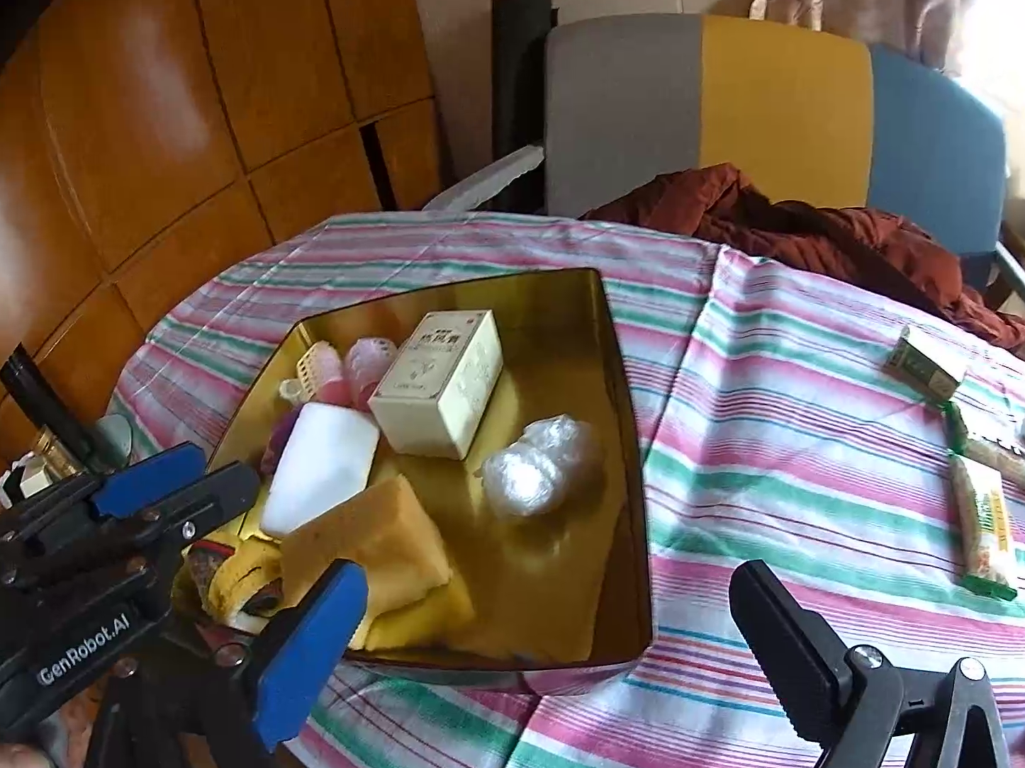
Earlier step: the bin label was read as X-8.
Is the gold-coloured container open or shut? Open
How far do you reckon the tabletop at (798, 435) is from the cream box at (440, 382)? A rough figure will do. 23 centimetres
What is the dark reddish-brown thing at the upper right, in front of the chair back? It is a crumpled piece of fabric or clothing.
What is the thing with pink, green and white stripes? A striped cloth
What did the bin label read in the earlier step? X-8
